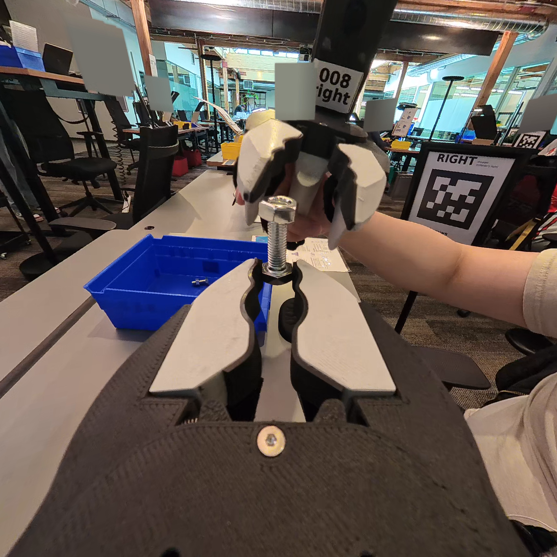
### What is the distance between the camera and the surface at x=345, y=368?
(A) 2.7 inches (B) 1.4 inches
(A)

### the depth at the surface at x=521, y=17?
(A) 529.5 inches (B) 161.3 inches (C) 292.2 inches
(B)

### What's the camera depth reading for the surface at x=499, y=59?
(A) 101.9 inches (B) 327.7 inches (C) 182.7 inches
(C)

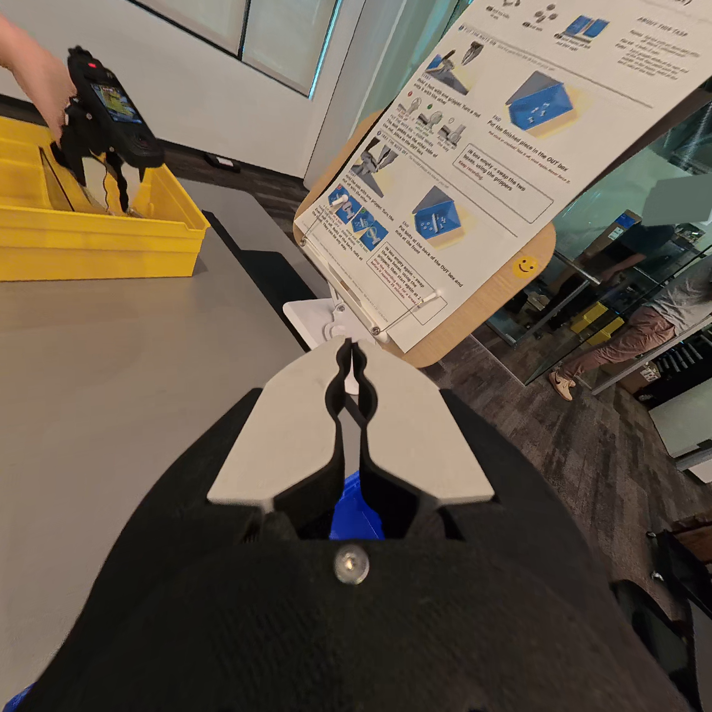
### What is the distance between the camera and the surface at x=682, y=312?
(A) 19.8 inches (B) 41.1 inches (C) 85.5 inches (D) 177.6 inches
(C)

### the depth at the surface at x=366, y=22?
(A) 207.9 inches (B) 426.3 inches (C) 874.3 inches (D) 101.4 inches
(D)

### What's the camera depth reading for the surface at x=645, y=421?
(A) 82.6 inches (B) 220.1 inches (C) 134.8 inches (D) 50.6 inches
(C)

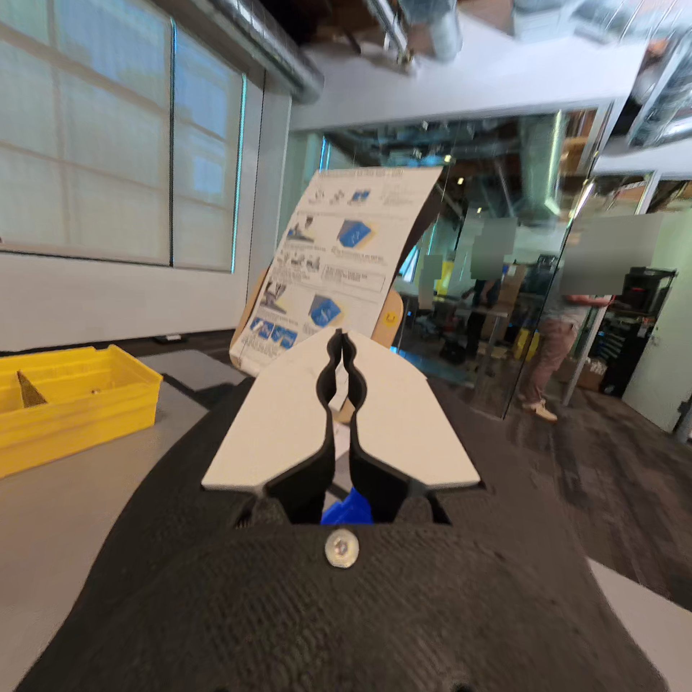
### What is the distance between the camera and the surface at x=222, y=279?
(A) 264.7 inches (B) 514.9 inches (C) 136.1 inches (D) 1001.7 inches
(C)

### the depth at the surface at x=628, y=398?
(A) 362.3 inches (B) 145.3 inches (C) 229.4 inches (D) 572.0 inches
(B)

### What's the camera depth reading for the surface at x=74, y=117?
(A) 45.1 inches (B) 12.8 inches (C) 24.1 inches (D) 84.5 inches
(D)

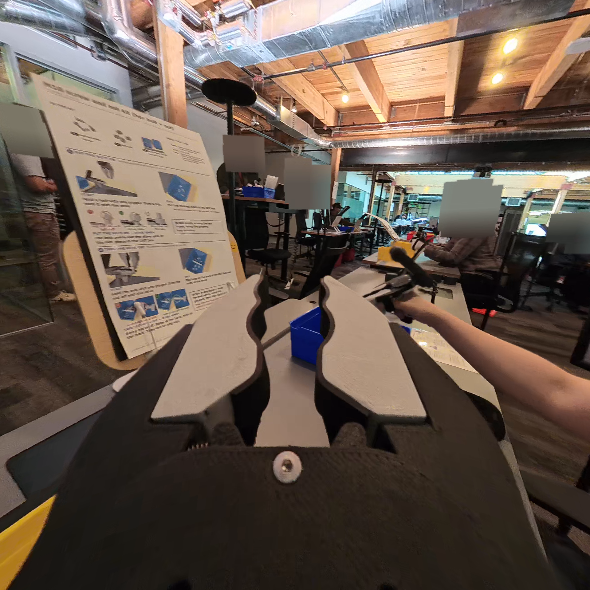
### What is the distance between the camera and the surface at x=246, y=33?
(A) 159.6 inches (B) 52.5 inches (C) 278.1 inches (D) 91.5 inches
(D)

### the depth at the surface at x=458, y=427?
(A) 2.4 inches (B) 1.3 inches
(A)

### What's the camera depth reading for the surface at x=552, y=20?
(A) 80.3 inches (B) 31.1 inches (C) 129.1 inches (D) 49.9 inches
(A)

